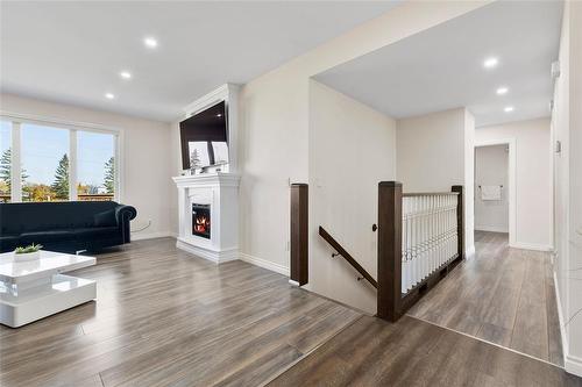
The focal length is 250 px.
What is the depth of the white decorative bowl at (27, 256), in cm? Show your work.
Opposite edges: (13, 258), (40, 255)
Actual span ≈ 24.6 cm
Span in pixels = √((40 − 13)² + (258 − 255)²) = 27 px
Distance from the camera = focal length × actual span / span in pixels = 250 × 24.6 / 27 = 227.8 cm
